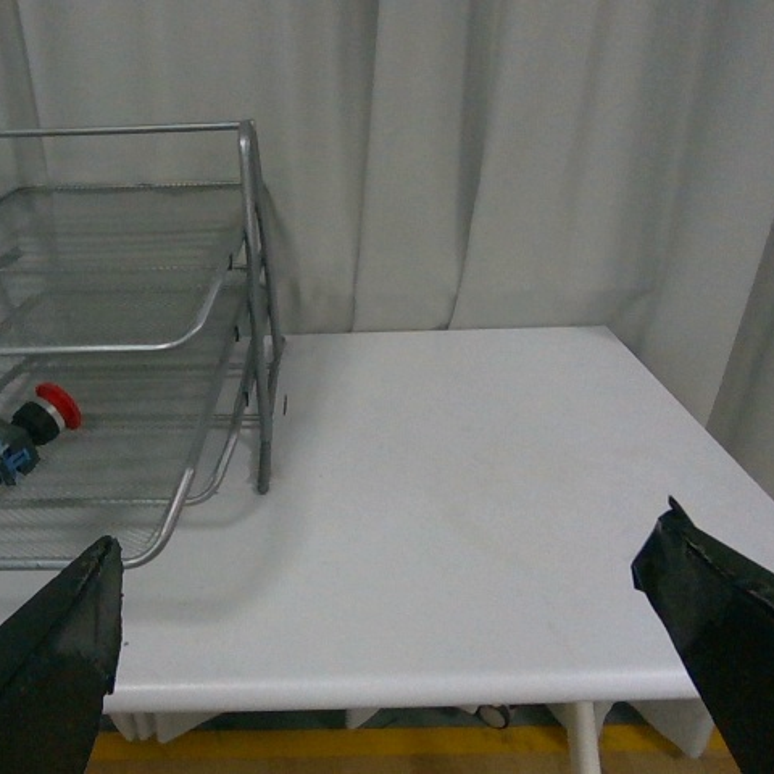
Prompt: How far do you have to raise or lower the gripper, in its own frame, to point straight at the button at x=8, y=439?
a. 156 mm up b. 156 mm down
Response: b

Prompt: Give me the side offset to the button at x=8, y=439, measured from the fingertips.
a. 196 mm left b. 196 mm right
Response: a

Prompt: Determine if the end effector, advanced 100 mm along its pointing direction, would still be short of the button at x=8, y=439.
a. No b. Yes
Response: b

